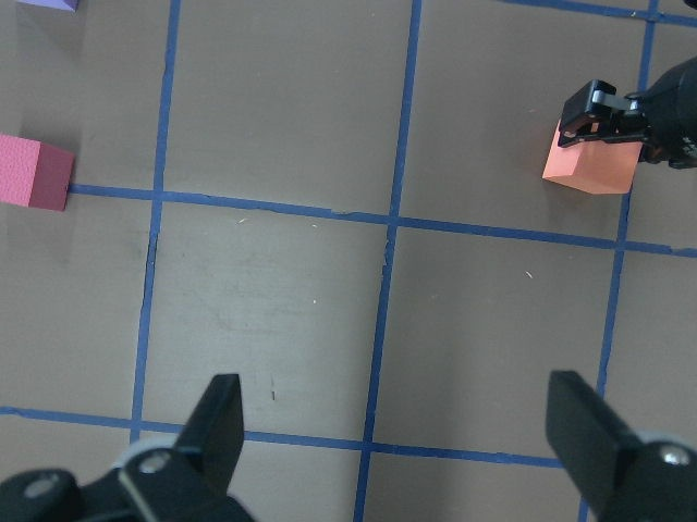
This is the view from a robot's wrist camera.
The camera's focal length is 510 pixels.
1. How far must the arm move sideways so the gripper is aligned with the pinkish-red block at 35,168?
12 inches left
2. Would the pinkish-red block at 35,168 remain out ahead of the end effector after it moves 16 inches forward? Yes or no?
No
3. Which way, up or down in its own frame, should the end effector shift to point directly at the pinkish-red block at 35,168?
Up
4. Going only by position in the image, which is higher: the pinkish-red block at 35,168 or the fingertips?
The pinkish-red block at 35,168
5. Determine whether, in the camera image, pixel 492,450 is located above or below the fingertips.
Below
